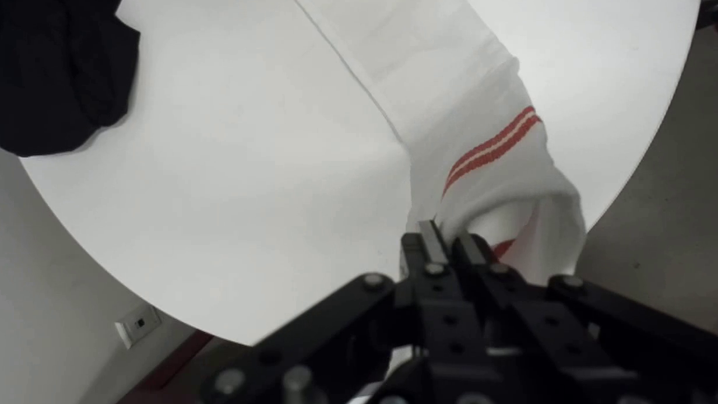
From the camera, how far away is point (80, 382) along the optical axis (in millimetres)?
1031

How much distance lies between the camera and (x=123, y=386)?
1156mm

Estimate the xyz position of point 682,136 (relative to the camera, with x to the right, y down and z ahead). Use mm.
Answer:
(812, -165, 1072)

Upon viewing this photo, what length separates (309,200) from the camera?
0.57 meters

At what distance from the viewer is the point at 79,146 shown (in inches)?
24.06

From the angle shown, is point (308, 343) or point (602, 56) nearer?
point (308, 343)

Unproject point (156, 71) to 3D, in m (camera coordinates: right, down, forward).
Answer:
(-0.274, -0.176, 0.582)

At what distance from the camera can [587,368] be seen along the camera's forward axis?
8.3 centimetres

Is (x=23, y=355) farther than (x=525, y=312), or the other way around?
(x=23, y=355)

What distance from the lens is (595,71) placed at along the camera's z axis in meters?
0.45

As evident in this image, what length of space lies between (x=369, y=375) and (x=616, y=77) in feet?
1.51

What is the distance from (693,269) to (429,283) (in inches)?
52.68

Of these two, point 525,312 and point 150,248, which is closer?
point 525,312

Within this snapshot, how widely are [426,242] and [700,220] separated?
1281 mm

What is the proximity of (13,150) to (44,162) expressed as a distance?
6.9 centimetres

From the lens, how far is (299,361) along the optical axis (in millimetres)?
90

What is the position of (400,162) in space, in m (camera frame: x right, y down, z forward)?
(0.051, -0.049, 0.526)

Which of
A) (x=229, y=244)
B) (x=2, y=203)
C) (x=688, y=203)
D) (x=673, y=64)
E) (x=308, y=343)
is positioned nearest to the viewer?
(x=308, y=343)

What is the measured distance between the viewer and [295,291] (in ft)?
1.99

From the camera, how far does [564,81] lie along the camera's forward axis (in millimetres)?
461

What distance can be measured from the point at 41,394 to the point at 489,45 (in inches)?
44.78

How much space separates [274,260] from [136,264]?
0.23 metres

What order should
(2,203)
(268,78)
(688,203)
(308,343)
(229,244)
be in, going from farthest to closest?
(688,203)
(2,203)
(229,244)
(268,78)
(308,343)
